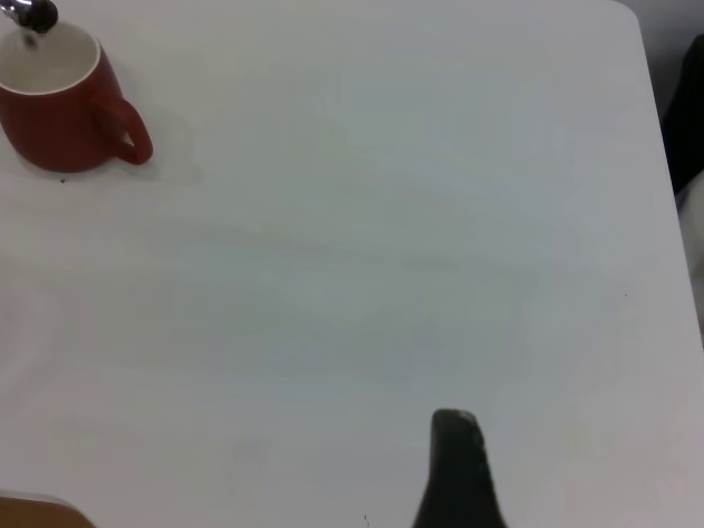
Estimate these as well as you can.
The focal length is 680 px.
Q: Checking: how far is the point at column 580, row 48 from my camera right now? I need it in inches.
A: About 26.5 inches.
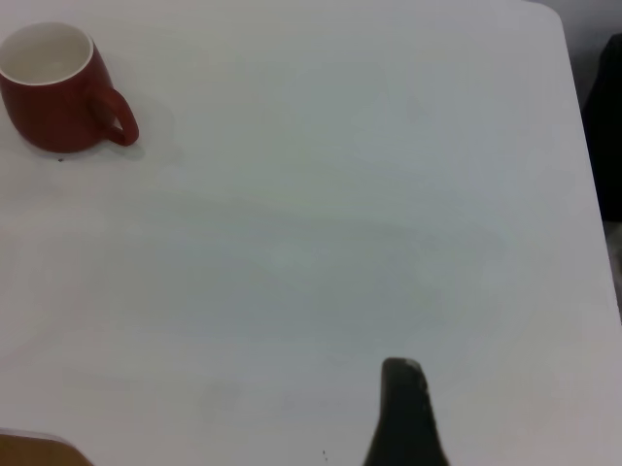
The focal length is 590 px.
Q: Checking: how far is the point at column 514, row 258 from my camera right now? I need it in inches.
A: About 20.9 inches.
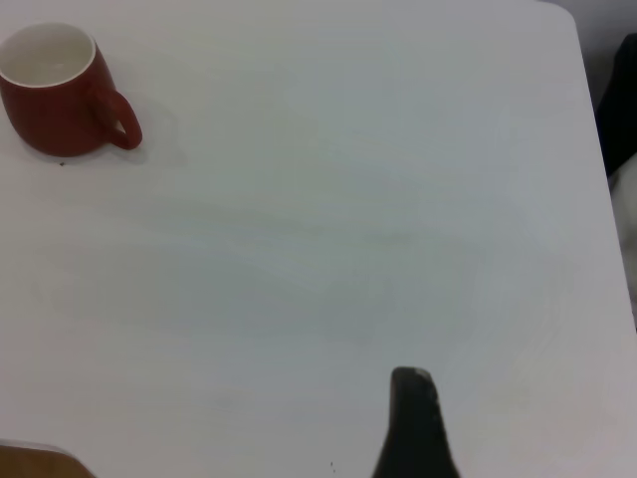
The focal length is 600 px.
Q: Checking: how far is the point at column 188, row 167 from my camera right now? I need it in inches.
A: About 22.0 inches.
